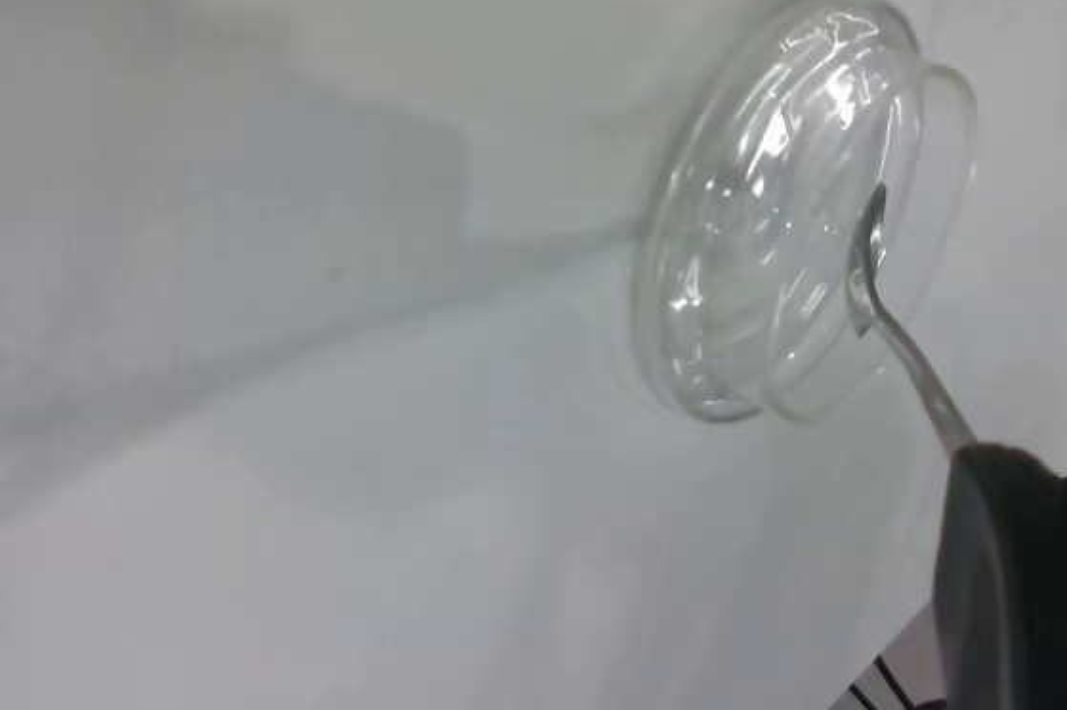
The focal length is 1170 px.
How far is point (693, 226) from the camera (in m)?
0.216
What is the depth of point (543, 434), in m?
0.205
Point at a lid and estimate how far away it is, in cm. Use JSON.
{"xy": [812, 113], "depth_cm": 23.4}
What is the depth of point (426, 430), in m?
0.179
